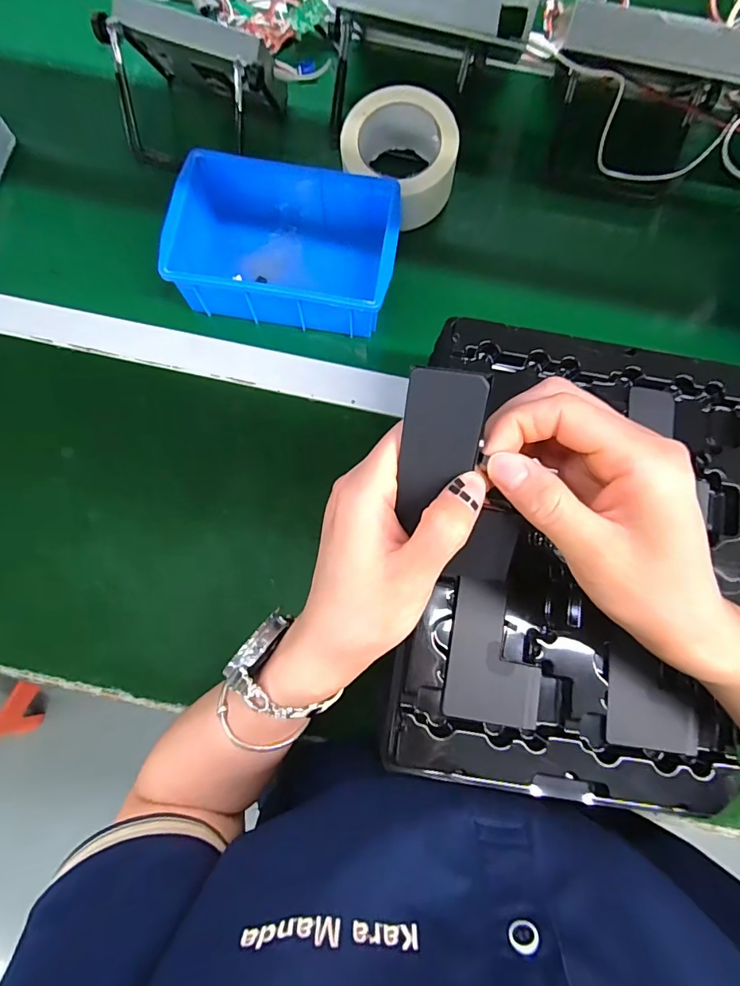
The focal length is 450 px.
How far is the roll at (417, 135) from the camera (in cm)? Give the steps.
Edges: (403, 84), (403, 232)
Actual span ≈ 14.9 cm
Span in pixels = 232 − 84 = 148 px
Distance = focal length × actual span / span in pixels = 450 × 14.9 / 148 = 45.3 cm
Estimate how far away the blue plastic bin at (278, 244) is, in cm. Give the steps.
Edges: (161, 228), (394, 265)
Actual span ≈ 22.8 cm
Span in pixels = √((394 − 161)² + (265 − 228)²) = 236 px
Distance = focal length × actual span / span in pixels = 450 × 22.8 / 236 = 43.5 cm
